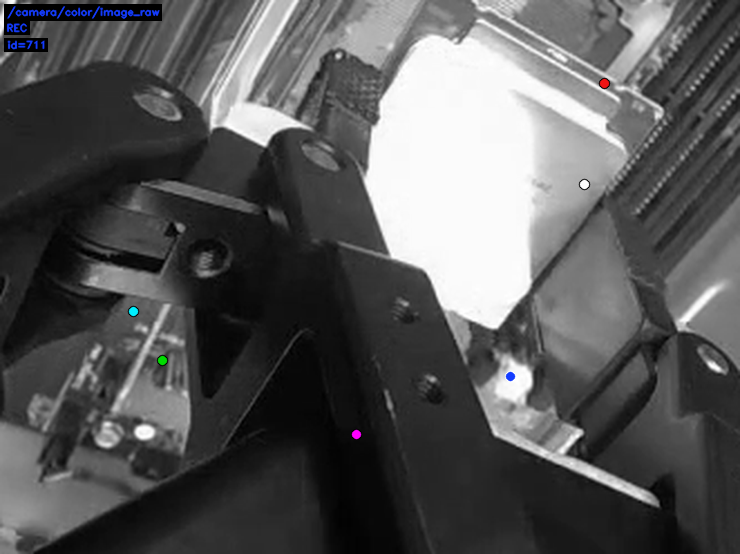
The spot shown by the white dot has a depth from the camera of 146 millimeters.
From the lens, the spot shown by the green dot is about 222 millimeters away.
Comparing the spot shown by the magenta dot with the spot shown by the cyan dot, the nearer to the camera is the spot shown by the magenta dot.
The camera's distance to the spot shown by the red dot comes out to 139 millimeters.
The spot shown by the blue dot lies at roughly 221 millimeters from the camera.
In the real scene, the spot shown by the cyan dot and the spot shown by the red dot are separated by 133 millimeters, point to point.
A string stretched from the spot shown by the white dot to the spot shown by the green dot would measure 120 millimeters.
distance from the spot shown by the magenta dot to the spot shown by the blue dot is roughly 149 millimeters
